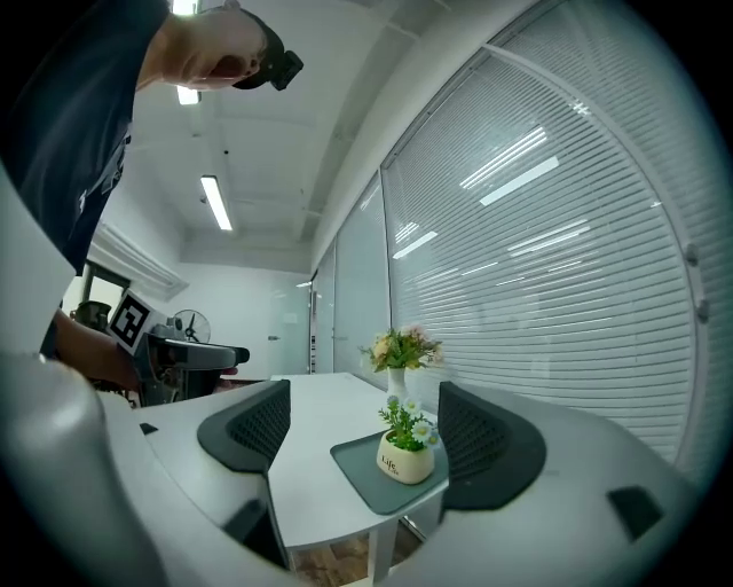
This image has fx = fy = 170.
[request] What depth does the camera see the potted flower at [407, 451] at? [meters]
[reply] 0.24m.
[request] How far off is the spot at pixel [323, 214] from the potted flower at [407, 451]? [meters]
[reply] 2.63m.
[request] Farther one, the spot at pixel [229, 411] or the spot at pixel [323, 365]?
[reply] The spot at pixel [323, 365].
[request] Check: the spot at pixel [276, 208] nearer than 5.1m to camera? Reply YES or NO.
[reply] YES.
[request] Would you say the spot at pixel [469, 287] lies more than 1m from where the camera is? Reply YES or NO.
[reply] NO.
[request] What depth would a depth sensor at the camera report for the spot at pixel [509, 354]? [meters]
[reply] 0.36m.
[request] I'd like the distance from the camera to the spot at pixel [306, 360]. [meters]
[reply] 2.76m.
